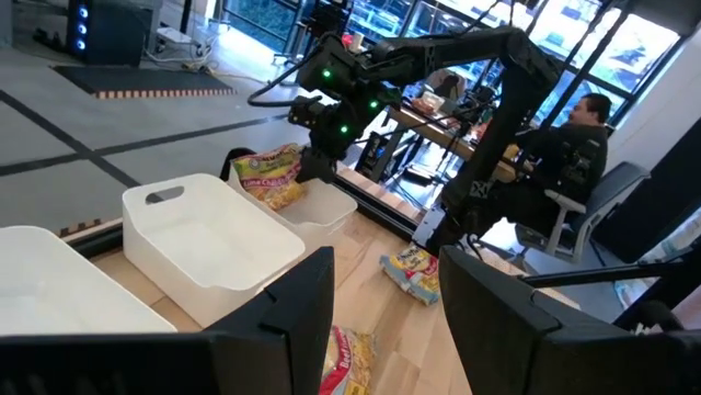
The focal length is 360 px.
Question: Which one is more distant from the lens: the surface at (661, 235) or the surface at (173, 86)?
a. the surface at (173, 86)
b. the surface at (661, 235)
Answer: b

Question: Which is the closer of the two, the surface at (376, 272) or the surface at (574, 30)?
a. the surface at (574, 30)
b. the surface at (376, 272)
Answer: b

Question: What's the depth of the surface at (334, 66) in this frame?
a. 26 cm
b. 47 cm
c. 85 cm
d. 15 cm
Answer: b

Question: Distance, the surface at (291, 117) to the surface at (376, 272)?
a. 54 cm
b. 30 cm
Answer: b

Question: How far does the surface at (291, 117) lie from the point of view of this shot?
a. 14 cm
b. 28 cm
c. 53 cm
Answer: c

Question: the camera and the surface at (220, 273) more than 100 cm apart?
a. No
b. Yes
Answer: a

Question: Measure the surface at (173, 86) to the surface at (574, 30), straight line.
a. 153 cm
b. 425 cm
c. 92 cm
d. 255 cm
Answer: b

